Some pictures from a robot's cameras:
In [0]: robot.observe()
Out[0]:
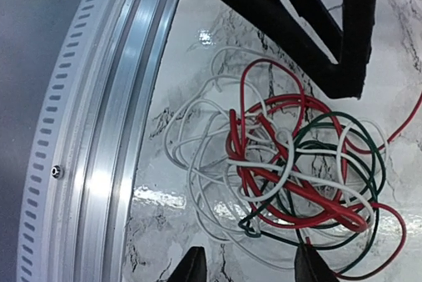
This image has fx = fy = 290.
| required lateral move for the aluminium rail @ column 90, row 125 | left |
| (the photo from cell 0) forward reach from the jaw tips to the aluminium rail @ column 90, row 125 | 11.5 cm |
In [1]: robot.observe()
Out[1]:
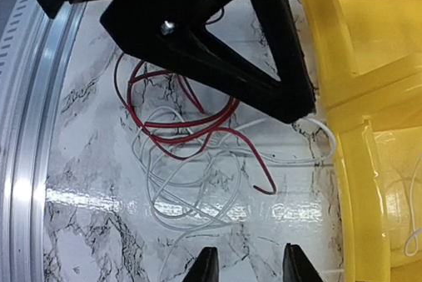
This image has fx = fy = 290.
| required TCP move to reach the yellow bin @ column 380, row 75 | right 7.0 cm, then up 4.4 cm, then forward 7.4 cm |
